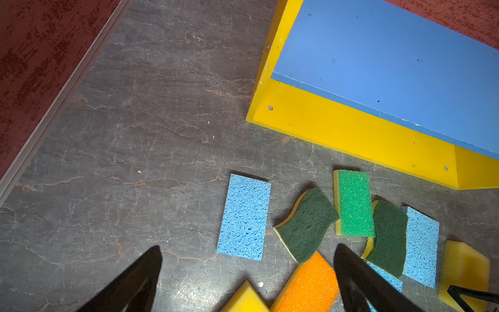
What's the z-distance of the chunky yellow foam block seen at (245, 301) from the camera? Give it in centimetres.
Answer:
It's roughly 25.6 centimetres from the lens.
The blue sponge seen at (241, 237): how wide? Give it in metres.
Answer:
That'd be about 0.074 metres.
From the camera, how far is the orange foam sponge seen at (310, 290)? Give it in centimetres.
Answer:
Estimated at 28.3 centimetres.
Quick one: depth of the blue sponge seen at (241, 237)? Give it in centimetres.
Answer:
Roughly 29.0 centimetres from the viewpoint.
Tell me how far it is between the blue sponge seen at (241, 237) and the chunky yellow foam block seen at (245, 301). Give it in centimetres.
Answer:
They're about 8.0 centimetres apart.
